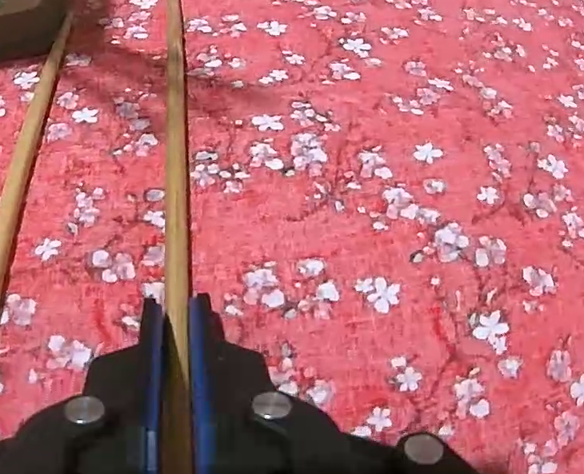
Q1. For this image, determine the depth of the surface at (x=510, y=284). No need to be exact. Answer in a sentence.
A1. The surface at (x=510, y=284) is at a depth of 6 in.

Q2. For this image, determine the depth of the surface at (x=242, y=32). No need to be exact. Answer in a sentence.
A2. The surface at (x=242, y=32) is at a depth of 8 in.

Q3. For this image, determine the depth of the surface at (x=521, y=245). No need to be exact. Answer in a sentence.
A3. The surface at (x=521, y=245) is at a depth of 6 in.

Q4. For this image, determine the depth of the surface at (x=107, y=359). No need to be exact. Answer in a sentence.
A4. The surface at (x=107, y=359) is at a depth of 4 in.

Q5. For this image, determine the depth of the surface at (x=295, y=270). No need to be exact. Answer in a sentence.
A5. The surface at (x=295, y=270) is at a depth of 6 in.

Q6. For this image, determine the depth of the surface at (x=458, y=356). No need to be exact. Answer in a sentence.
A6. The surface at (x=458, y=356) is at a depth of 5 in.

